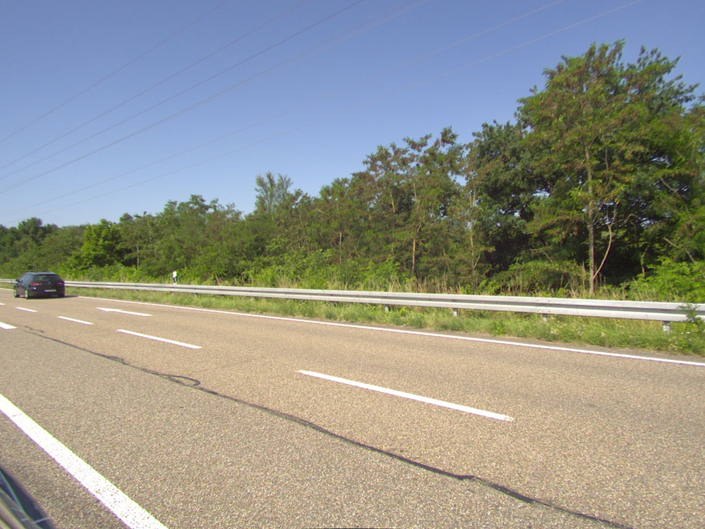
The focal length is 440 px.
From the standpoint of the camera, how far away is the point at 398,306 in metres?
11.5

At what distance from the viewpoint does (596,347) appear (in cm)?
749

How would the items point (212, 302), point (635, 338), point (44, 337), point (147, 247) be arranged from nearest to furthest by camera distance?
1. point (635, 338)
2. point (44, 337)
3. point (212, 302)
4. point (147, 247)

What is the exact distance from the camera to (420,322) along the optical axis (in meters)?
10.2

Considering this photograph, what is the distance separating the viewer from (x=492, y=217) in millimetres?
20885

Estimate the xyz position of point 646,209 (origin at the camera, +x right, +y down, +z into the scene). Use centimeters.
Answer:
(1201, -218, 1790)

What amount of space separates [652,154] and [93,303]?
25120 millimetres

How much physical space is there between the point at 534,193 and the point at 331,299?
1278 cm

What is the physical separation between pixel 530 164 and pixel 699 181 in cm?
617

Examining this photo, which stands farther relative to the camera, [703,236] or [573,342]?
[703,236]

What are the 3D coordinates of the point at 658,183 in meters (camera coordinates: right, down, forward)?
(12.53, -3.22, 17.99)

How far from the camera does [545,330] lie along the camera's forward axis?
325 inches

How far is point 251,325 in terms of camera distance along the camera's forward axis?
36.6ft

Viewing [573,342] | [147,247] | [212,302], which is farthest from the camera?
[147,247]

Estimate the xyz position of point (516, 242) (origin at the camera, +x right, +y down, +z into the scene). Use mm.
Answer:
(9127, -1201, 24388)

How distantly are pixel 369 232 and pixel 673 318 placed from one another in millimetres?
20442

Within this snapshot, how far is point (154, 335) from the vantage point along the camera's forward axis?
32.5 feet

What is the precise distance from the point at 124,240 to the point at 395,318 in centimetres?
3988

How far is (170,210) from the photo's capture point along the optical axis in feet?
127

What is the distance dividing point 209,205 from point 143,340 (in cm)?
3101

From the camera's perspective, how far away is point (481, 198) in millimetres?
22390

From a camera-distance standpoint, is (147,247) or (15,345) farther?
(147,247)
